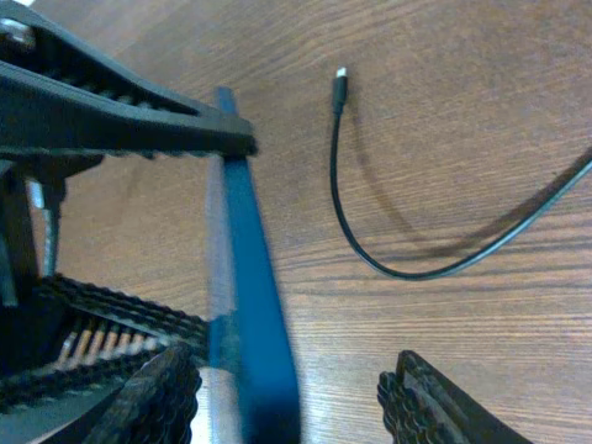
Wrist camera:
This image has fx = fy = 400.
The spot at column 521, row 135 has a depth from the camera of 21 centimeters.
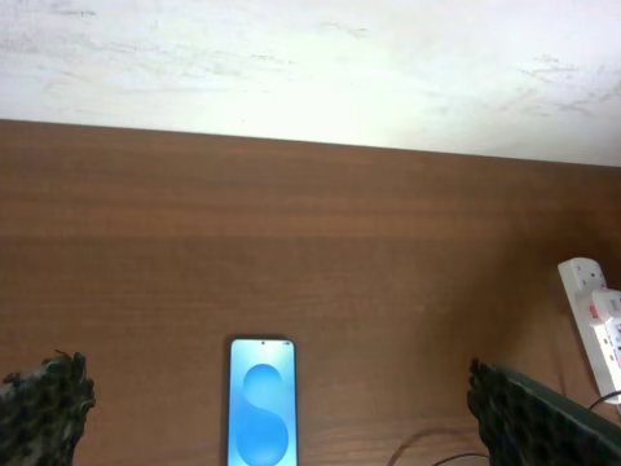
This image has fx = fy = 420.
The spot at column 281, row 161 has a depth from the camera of 59 centimeters.
